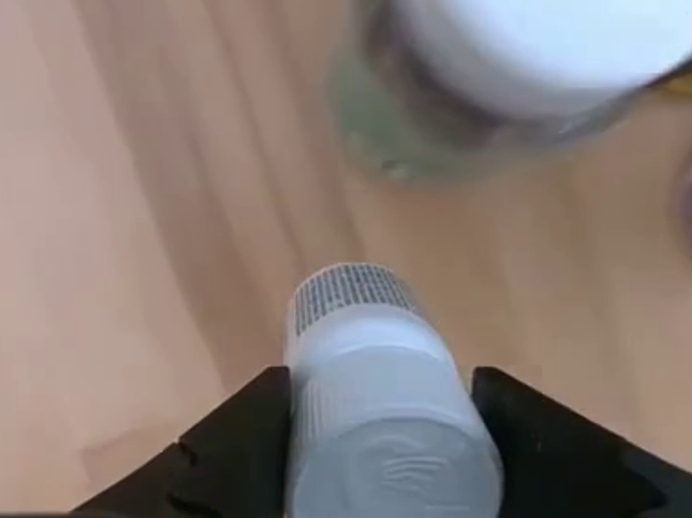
the depth at pixel column 103, row 256? Measure in cm. Leave out the unit. Answer: 23.3
I'd like the distance from the camera to pixel column 37, row 81. Measure in cm. Leave out the unit. Answer: 22.7
What distance separates pixel column 194, row 341 from the camera? Measure in cm. Leave out the unit. Answer: 23.8
If you stretched a string from pixel column 183, row 30 straight to pixel column 163, row 327, how long would it be? Measure in cm. Leave out the unit. Answer: 11.7
